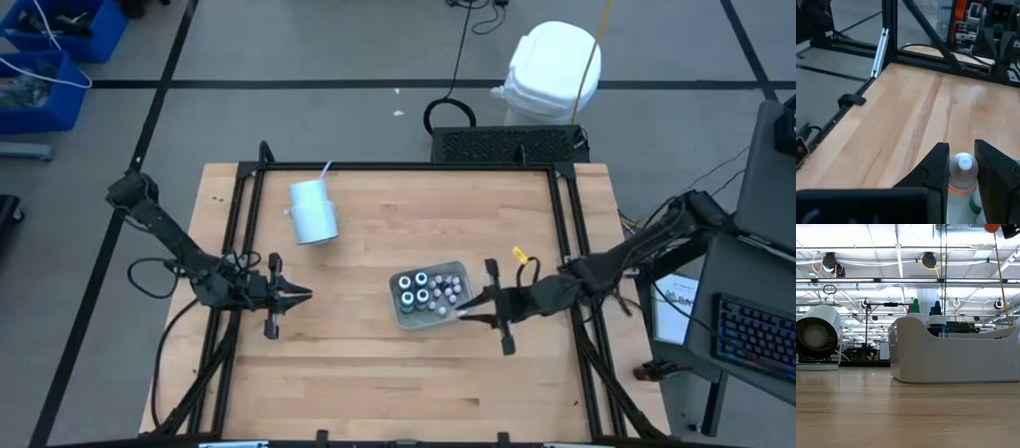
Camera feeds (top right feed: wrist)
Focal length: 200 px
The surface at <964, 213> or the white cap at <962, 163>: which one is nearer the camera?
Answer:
The white cap at <962, 163>.
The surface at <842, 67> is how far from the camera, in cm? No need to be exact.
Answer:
~227 cm.
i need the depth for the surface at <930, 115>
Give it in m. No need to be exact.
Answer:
~0.48 m.
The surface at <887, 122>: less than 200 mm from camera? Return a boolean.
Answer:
False
